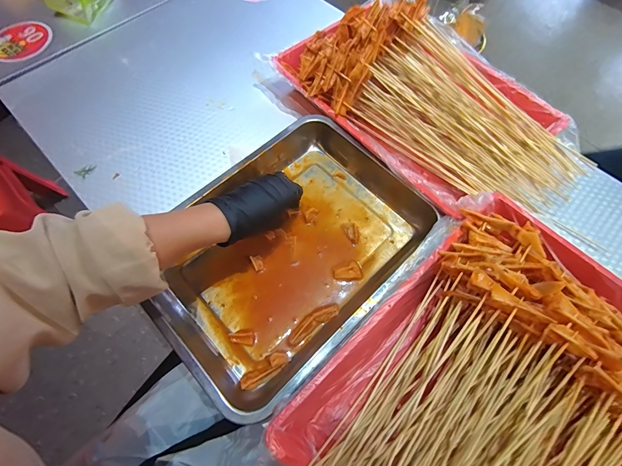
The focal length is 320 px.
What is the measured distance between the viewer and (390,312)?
1.144 feet

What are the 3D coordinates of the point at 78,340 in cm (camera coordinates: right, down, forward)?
(-68.0, 31.3, 93.1)

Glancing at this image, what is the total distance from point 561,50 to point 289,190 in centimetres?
193.0

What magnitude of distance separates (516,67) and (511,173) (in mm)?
1481

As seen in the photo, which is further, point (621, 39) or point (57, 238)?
point (621, 39)

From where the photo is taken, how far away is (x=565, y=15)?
167.0 cm

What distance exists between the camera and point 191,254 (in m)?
0.427

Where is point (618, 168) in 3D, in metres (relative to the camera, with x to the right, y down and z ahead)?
(0.840, -0.175, 0.870)

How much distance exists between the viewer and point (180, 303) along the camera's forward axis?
41.1cm

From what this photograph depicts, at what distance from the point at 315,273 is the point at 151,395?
0.285m

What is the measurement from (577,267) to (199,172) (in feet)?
1.707

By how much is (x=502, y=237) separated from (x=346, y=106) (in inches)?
10.86

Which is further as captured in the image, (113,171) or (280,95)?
(280,95)

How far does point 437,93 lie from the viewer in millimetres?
471

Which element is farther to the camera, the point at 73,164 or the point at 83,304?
the point at 73,164

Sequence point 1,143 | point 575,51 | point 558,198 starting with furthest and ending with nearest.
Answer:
point 575,51, point 1,143, point 558,198

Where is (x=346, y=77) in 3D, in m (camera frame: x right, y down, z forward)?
(0.051, -0.226, 0.461)

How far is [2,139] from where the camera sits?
119.2 centimetres

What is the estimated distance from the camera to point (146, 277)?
0.282 meters

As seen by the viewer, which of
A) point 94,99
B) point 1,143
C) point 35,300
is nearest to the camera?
point 35,300

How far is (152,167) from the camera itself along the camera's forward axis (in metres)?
0.494

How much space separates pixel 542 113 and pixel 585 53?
162.6cm

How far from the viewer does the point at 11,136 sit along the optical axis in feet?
3.908
